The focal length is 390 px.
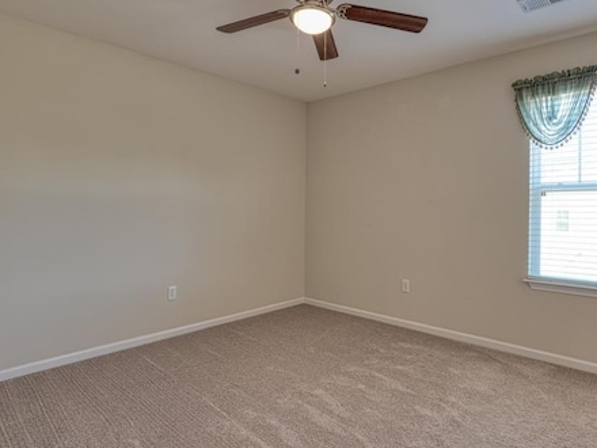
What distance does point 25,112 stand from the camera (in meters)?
2.88

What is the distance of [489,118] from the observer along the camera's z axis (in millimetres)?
3183

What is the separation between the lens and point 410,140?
12.3 feet

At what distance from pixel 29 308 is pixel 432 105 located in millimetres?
3649

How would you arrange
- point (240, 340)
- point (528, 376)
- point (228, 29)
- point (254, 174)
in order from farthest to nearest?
point (254, 174) > point (240, 340) > point (528, 376) > point (228, 29)

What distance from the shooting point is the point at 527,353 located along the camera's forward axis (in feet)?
9.99

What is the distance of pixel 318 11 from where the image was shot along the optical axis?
195cm

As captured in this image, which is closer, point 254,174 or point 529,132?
point 529,132

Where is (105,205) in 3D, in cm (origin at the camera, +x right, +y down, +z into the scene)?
(-154, -16, 329)

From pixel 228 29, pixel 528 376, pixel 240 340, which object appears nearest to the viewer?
pixel 228 29

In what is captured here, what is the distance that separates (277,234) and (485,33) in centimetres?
289

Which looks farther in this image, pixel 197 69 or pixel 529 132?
pixel 197 69

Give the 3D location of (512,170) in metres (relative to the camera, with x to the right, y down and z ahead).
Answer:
(1.77, -0.45, 3.08)

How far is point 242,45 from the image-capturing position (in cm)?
312

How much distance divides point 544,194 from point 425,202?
103cm

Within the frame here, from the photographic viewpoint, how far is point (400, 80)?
3.80 meters

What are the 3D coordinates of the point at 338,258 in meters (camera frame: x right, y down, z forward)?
(0.47, 0.39, 4.49)

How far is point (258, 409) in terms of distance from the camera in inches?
95.4

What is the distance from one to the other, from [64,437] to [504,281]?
314 centimetres

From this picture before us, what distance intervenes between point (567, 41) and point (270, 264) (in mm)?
3467

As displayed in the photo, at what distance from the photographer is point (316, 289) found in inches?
187

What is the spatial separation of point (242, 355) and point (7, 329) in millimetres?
1616

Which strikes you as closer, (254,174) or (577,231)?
(577,231)
